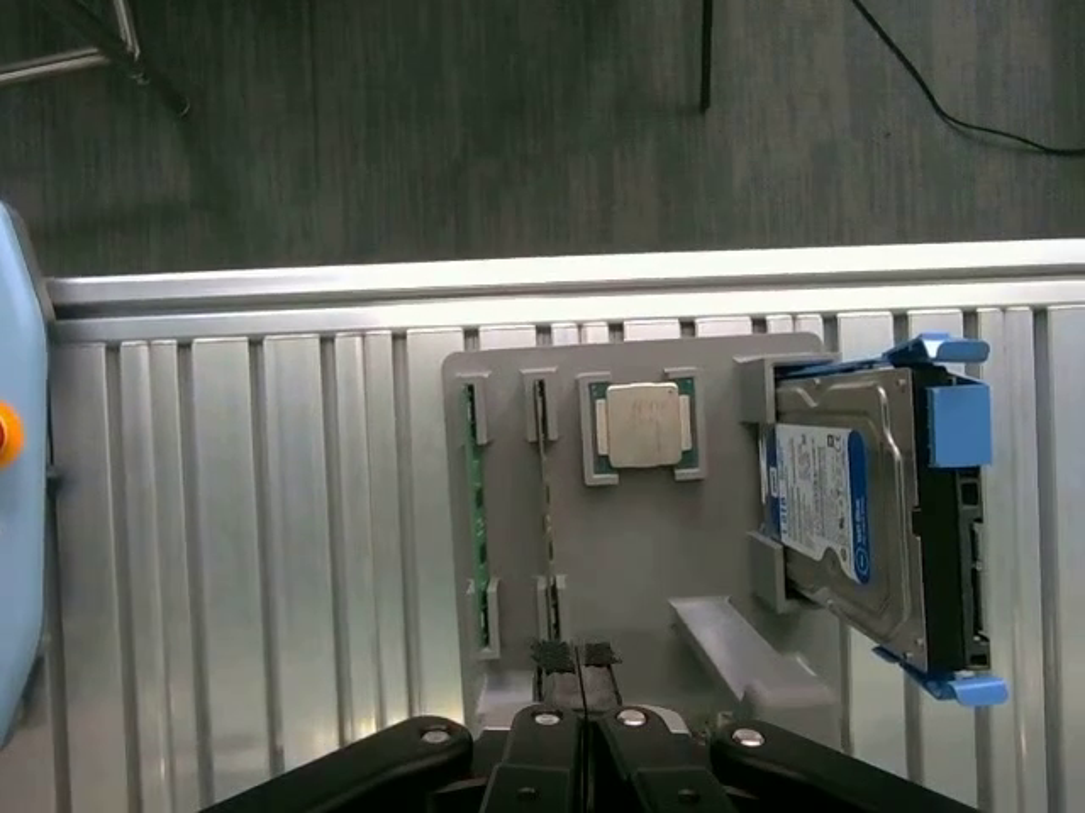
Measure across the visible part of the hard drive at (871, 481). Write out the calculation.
Physical span ~ 10.2 cm
Edge pixels: (865, 369), (881, 646)
Apparent span = sqrt((881 - 865)**2 + (646 - 369)**2) = 277 px
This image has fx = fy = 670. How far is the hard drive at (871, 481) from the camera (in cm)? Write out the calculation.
Distance = focal length * physical span / apparent span = 670 * 10.2 / 277 = 24.7 cm
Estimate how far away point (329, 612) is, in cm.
36.7
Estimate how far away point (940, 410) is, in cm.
21.0
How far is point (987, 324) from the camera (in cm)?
37.2
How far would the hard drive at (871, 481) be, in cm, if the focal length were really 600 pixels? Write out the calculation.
Distance = focal length * physical span / apparent span = 600 * 10.2 / 277 = 22.1 cm
